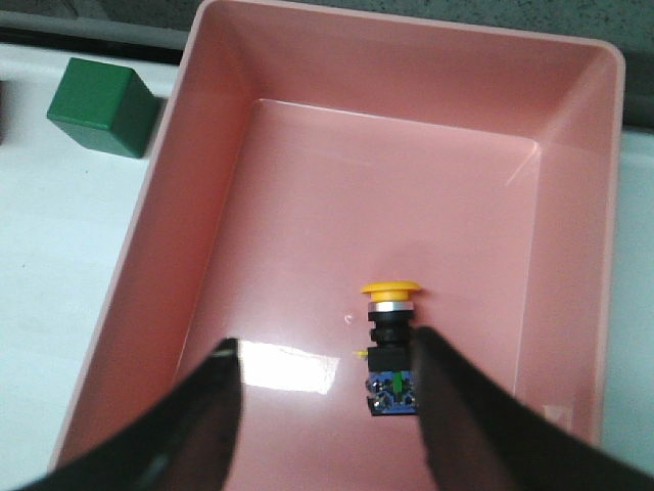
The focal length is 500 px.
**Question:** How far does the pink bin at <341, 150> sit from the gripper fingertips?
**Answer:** ~10.7 in.

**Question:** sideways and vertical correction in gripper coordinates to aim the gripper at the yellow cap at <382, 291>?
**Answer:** Right 1.3 in / down 2.8 in.

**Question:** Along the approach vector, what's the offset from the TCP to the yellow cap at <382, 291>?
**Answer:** ~7.1 in.

